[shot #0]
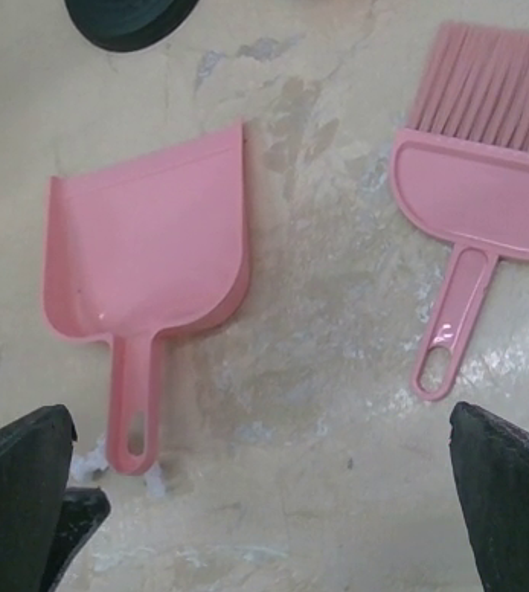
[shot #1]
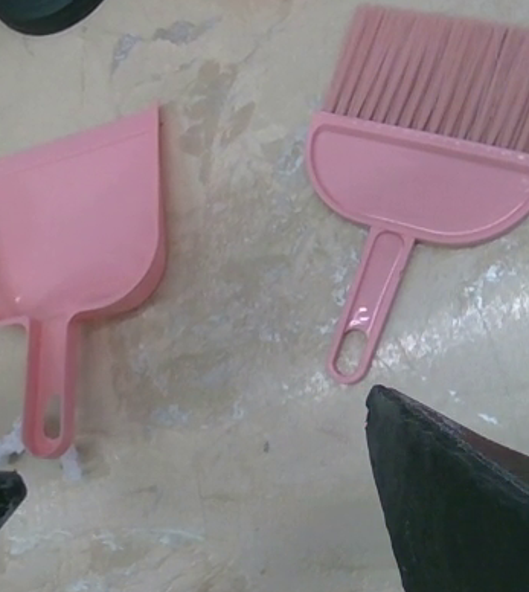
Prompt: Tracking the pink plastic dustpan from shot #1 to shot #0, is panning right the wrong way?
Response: No

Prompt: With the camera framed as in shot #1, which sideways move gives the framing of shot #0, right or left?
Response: Left

